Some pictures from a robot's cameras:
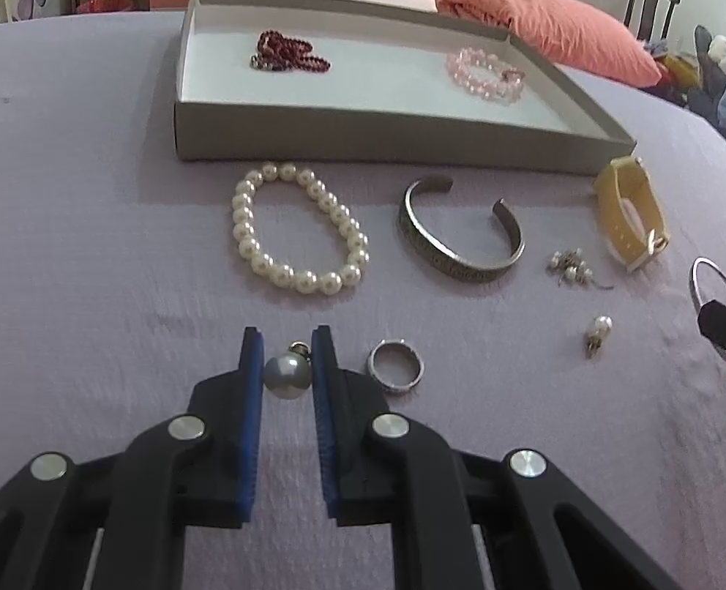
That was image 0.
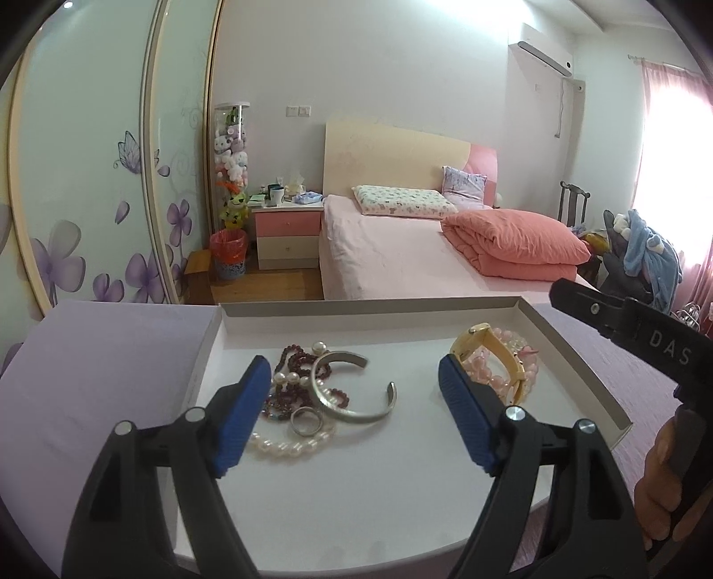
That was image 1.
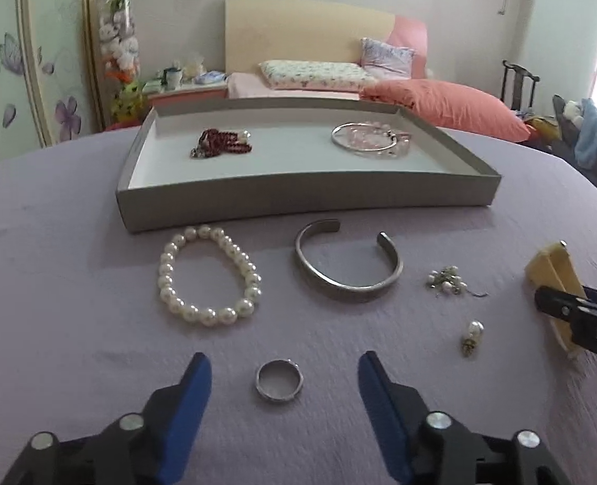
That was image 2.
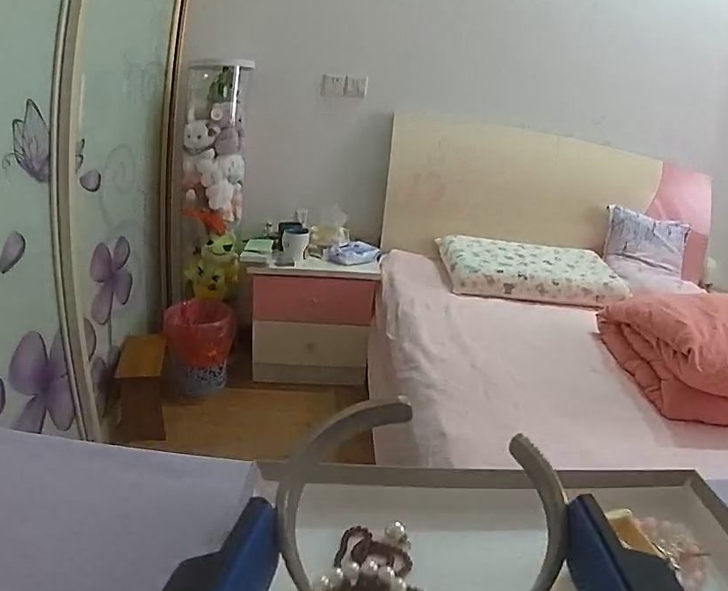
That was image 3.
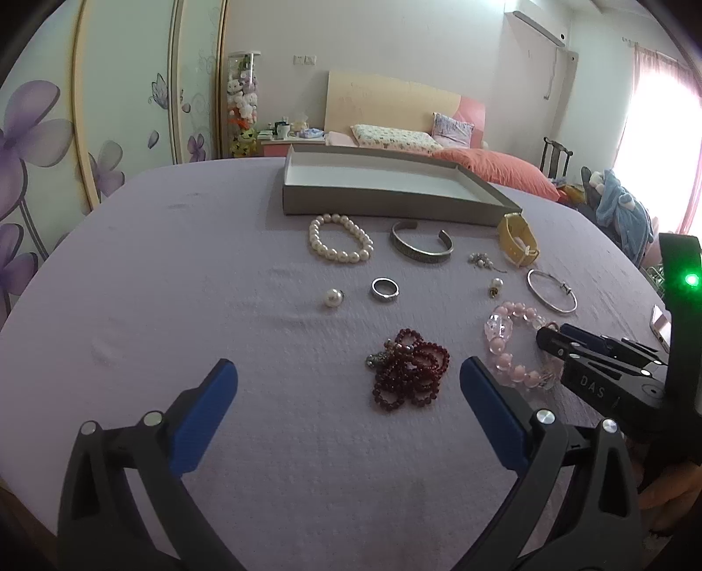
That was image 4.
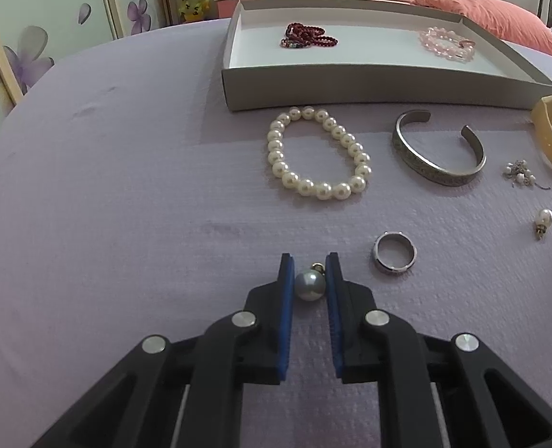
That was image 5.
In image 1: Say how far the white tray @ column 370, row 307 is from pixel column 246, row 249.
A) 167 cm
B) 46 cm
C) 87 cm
A) 167 cm
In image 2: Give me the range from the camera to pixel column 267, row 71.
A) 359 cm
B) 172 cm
B) 172 cm
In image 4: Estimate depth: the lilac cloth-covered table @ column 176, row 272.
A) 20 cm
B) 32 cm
A) 20 cm
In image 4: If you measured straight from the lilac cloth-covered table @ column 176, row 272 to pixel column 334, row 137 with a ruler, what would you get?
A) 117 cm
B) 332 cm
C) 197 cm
C) 197 cm
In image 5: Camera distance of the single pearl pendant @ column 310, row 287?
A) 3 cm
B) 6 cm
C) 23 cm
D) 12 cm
D) 12 cm
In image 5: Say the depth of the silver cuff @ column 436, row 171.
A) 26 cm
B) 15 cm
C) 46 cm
B) 15 cm
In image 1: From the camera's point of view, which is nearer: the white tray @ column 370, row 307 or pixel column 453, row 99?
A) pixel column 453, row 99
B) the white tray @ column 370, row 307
B) the white tray @ column 370, row 307
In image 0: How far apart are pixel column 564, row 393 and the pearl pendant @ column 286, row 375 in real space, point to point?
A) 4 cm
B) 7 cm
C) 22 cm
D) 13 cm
D) 13 cm
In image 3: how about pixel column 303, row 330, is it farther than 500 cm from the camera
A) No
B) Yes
A) No
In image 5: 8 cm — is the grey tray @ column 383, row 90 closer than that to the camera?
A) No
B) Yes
A) No
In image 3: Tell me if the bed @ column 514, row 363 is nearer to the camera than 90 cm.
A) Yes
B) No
B) No
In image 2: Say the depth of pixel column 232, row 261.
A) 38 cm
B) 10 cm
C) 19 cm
C) 19 cm
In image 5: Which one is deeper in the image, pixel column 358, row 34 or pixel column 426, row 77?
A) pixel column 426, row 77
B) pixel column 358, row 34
B) pixel column 358, row 34
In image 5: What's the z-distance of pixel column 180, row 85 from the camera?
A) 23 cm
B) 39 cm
A) 23 cm
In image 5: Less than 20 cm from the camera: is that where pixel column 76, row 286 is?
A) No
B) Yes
B) Yes
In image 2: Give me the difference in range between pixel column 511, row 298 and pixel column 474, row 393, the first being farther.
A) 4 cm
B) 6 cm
B) 6 cm
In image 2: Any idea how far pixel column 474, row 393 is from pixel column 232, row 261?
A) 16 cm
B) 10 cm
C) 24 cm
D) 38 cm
A) 16 cm
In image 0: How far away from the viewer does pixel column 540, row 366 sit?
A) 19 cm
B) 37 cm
A) 19 cm
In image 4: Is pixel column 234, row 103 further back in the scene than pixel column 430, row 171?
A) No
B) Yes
B) Yes
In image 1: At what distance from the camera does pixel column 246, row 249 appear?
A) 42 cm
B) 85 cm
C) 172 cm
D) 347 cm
C) 172 cm
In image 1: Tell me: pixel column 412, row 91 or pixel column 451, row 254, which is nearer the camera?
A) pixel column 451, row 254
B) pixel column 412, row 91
A) pixel column 451, row 254
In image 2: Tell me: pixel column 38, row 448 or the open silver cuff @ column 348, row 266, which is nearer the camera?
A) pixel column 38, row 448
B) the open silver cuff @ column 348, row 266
A) pixel column 38, row 448
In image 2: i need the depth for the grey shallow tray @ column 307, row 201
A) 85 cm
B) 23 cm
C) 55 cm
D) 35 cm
B) 23 cm
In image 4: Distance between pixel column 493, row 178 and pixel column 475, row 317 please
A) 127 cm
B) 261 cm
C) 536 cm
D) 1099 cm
A) 127 cm
